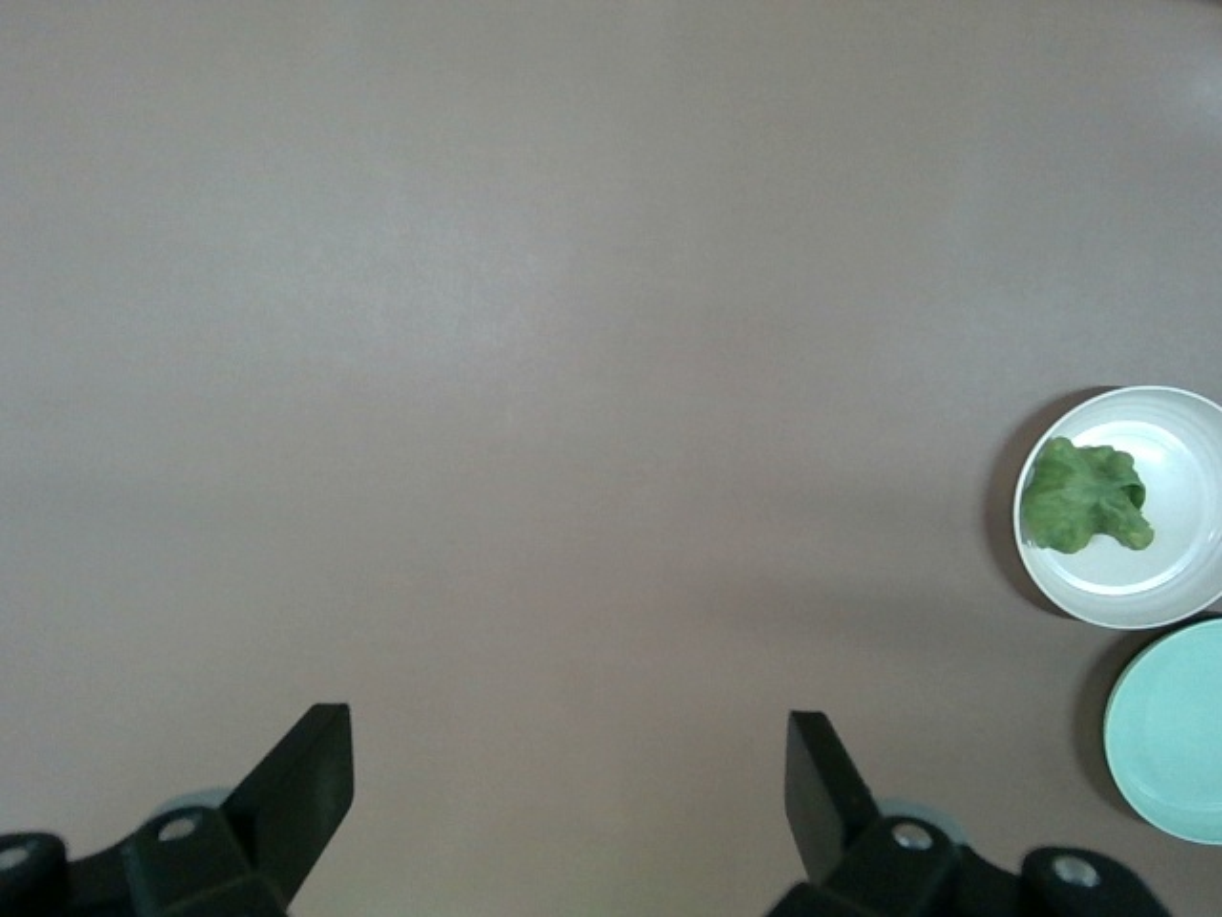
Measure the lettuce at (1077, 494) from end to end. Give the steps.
True span ≈ 9.4 cm
Endpoints: (1021, 499), (1144, 489)
Span in the image = sqrt((1144 - 1021)^2 + (499 - 489)^2) = 123 px
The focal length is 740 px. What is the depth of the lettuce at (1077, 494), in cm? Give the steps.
Distance from the camera = focal length * true span / span in the image = 740 * 9.4 / 123 = 56.6 cm
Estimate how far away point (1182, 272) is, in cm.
59.0
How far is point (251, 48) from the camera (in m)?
0.600
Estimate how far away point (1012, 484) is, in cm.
61.4
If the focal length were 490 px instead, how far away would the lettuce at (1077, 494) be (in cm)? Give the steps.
Distance from the camera = focal length * true span / span in the image = 490 * 9.4 / 123 = 37.4 cm
